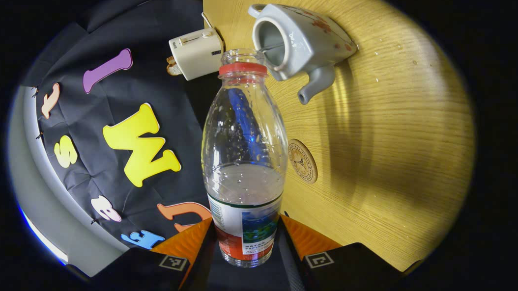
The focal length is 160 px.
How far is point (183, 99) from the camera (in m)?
0.608
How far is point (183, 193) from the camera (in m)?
0.691
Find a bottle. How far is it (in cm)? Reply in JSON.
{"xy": [245, 141], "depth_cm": 8.8}
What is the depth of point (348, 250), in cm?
6.3
